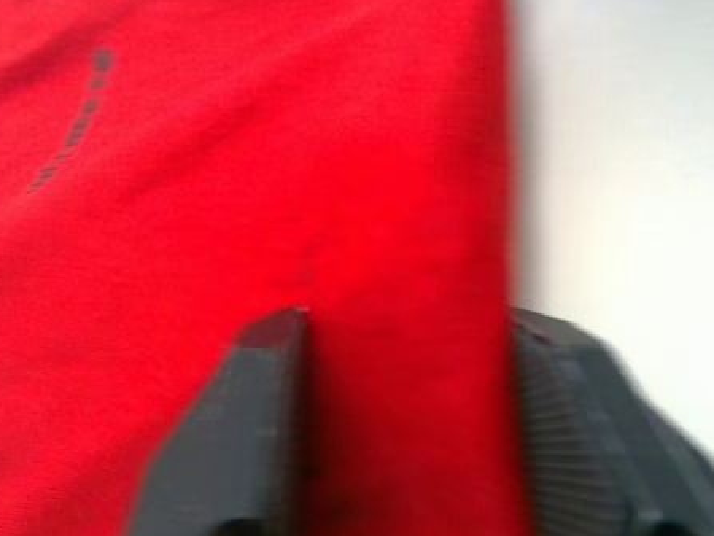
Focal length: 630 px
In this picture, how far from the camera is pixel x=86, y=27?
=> Somewhere near 18.2 cm.
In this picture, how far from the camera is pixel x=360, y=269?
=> Somewhere near 9.9 cm.
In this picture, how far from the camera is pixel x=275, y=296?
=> Somewhere near 10.4 cm.
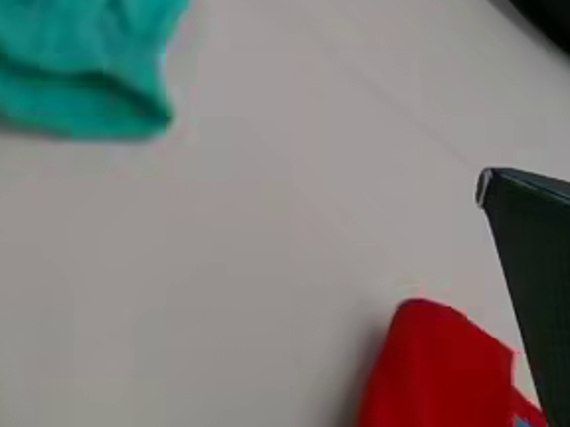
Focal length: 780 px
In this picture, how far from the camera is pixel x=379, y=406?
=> Somewhere near 21.1 cm.
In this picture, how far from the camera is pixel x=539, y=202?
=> Somewhere near 9.3 cm.
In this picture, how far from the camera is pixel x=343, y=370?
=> Somewhere near 22.1 cm.
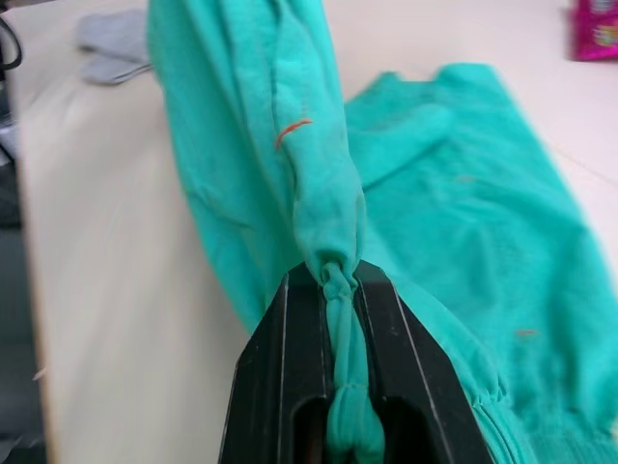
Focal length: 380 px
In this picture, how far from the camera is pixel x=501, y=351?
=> Somewhere near 19.2 cm.
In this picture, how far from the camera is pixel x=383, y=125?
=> Somewhere near 30.3 cm.
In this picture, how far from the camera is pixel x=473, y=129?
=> Somewhere near 31.0 cm.
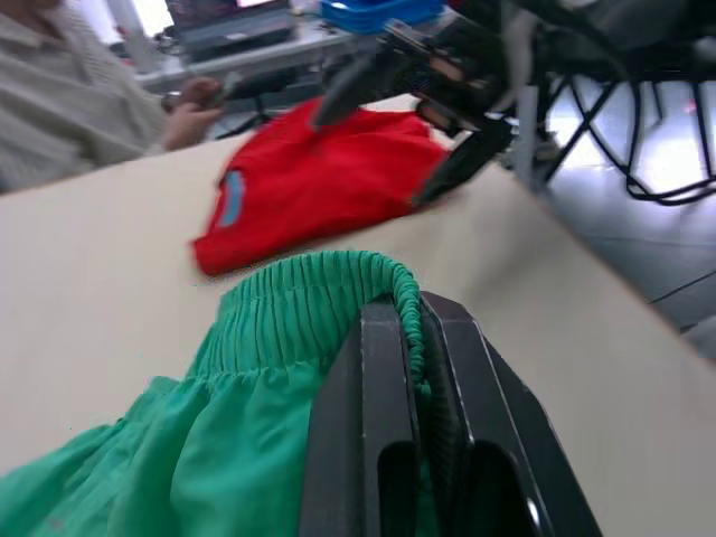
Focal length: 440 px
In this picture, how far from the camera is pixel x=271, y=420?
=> Somewhere near 10.0 cm.
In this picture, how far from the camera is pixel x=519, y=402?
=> Somewhere near 6.4 cm.
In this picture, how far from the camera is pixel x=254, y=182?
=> Somewhere near 42.7 cm.
